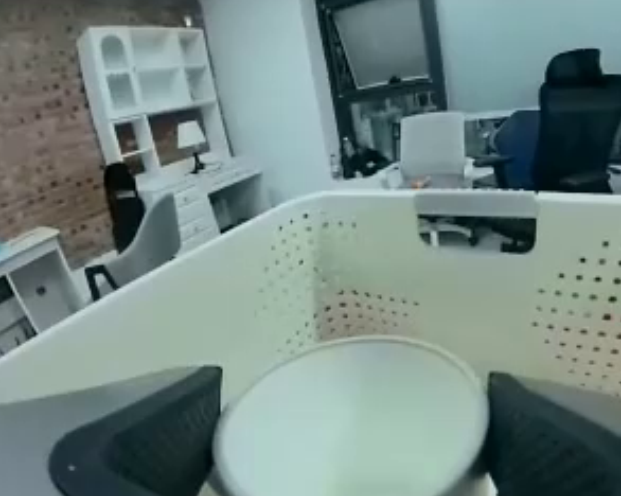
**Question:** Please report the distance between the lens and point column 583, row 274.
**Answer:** 0.136 m

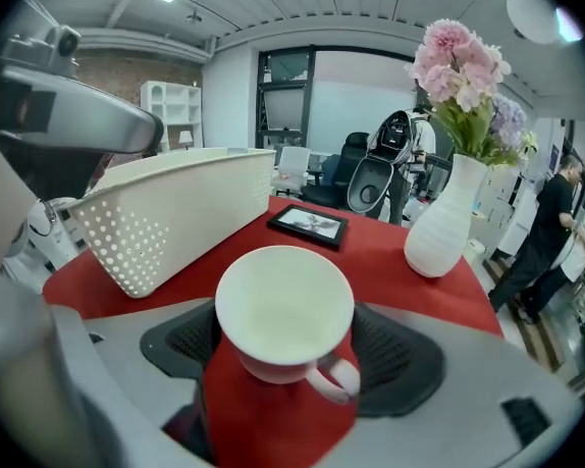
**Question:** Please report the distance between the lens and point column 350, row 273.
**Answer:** 0.227 m

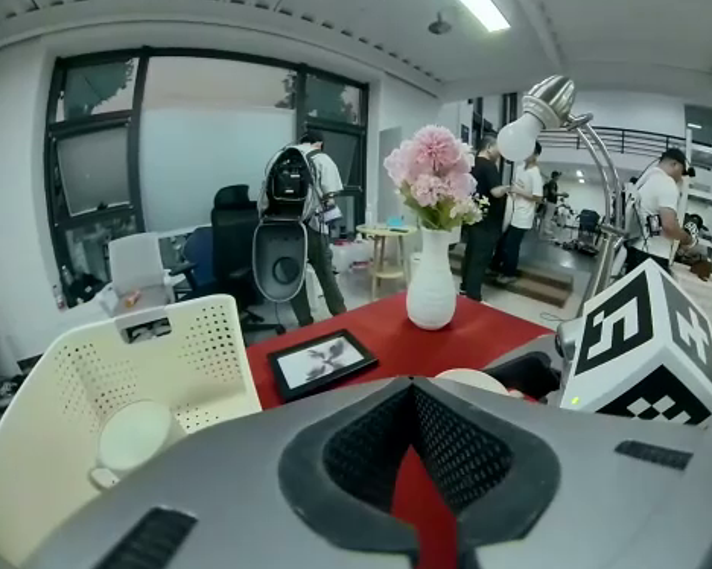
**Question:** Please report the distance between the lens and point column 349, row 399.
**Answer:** 0.084 m

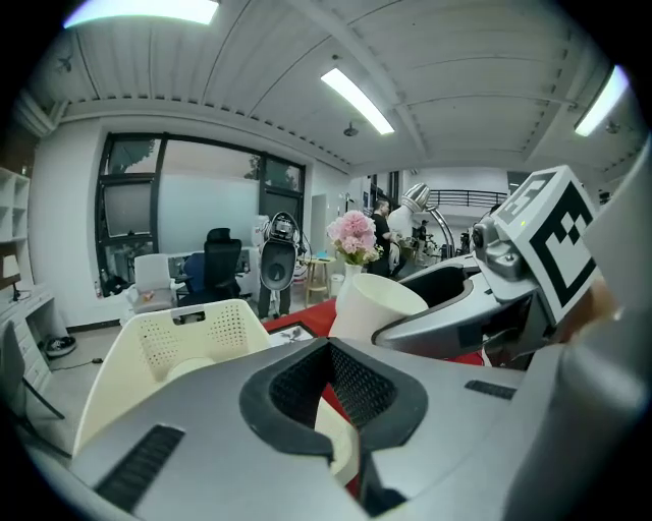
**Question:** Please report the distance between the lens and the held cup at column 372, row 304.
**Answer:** 0.116 m

